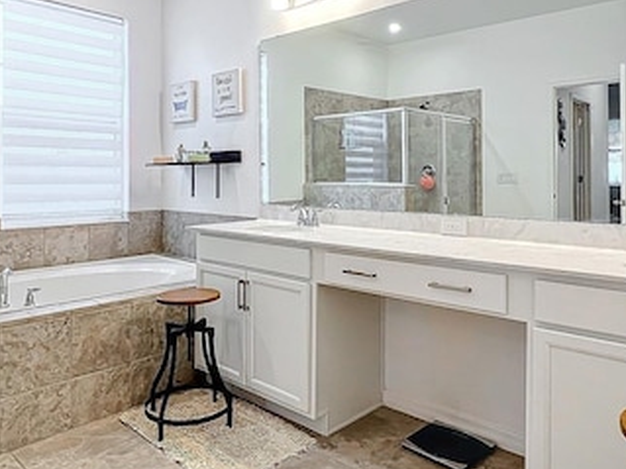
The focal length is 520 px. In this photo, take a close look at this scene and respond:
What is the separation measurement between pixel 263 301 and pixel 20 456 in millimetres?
1176

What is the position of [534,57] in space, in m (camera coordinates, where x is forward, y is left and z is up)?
(2.06, -0.90, 0.72)

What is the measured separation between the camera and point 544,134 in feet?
6.76

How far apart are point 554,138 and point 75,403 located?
2.39 meters

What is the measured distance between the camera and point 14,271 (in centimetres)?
308

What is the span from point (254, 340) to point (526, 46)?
1.76m

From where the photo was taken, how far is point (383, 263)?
199cm

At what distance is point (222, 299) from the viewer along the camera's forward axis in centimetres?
265

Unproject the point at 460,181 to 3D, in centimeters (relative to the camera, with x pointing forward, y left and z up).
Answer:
(231, -65, 25)

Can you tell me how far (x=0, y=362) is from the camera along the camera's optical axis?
2.27m

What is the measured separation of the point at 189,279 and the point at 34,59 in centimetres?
165

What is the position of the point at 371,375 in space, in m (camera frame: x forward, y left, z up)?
(2.63, -0.29, -0.67)

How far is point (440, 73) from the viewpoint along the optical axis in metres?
2.33

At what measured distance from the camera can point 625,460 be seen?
4.91 ft

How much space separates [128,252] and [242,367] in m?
1.48

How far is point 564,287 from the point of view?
1540 millimetres

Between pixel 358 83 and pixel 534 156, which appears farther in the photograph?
pixel 358 83

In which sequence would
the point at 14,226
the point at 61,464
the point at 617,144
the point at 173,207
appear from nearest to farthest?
the point at 617,144 < the point at 61,464 < the point at 14,226 < the point at 173,207

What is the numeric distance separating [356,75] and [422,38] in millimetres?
423

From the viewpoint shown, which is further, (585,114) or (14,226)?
(14,226)

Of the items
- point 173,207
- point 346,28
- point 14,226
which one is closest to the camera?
point 346,28

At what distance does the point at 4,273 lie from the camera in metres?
2.76

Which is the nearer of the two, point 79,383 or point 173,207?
point 79,383
